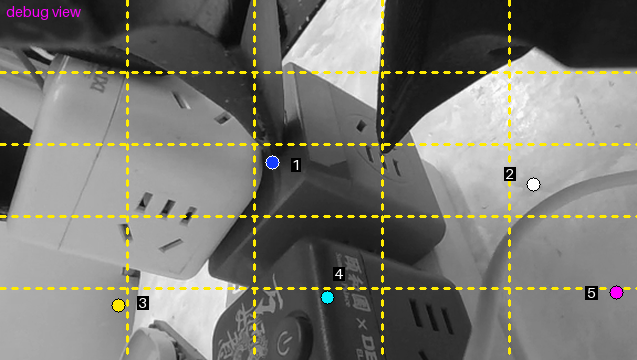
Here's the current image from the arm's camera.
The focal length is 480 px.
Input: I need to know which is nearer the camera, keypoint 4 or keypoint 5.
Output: keypoint 4
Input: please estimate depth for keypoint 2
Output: 169 mm
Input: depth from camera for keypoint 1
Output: 144 mm
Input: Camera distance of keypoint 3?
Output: 614 mm
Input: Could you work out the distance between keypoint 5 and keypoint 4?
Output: 89 mm
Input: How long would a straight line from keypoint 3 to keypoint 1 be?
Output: 556 mm
